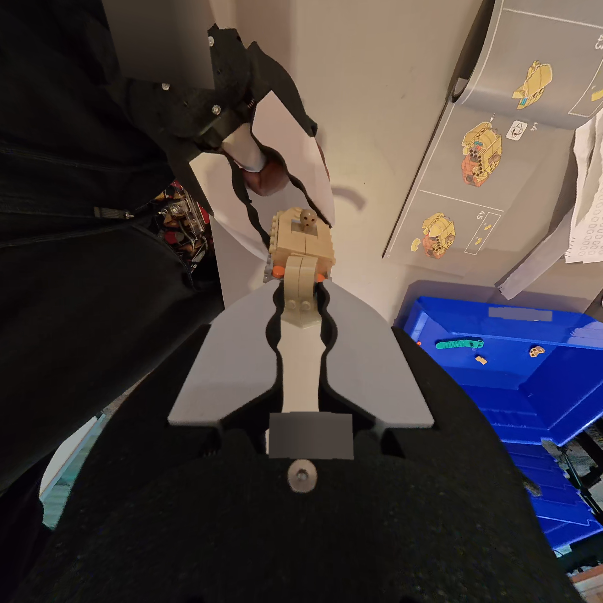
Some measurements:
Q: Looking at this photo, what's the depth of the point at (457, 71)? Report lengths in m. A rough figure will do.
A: The image puts the point at (457, 71) at a depth of 0.25 m.
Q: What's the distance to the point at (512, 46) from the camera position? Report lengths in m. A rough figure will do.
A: The z-distance from the camera to the point at (512, 46) is 0.21 m.
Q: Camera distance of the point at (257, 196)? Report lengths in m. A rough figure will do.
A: The camera sees the point at (257, 196) at a depth of 0.32 m.
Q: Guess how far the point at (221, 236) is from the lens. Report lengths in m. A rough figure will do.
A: The point at (221, 236) lies at roughly 0.35 m from the camera.
